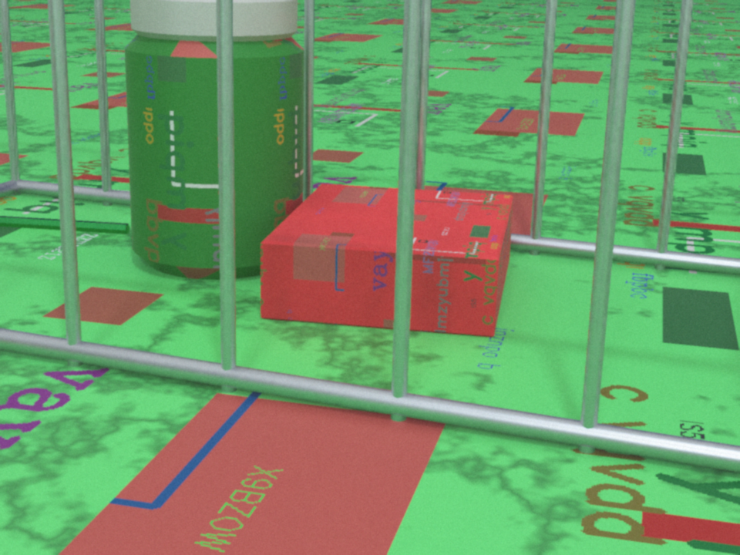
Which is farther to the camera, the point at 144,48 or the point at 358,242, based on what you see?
the point at 144,48

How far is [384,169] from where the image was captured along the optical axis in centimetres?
60.8

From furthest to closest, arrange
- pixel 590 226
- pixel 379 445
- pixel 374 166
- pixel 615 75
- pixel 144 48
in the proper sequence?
pixel 374 166 > pixel 590 226 > pixel 144 48 > pixel 379 445 > pixel 615 75

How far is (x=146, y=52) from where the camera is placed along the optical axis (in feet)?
1.268

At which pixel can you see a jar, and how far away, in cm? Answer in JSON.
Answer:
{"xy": [190, 131], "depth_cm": 38.7}

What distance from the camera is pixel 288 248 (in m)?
0.359

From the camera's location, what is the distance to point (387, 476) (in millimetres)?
264

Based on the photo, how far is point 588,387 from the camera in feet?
0.898

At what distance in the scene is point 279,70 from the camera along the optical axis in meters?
0.392

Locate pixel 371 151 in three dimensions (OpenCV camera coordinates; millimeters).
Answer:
(1, -73, 656)

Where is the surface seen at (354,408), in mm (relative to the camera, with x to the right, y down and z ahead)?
(-4, 34, 297)

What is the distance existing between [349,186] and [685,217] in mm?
171

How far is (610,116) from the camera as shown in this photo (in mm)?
255

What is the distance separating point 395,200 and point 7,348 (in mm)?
154

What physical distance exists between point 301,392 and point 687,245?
232 millimetres

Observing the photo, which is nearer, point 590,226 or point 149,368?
point 149,368

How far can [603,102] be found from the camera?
879mm

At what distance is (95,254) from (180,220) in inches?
2.21
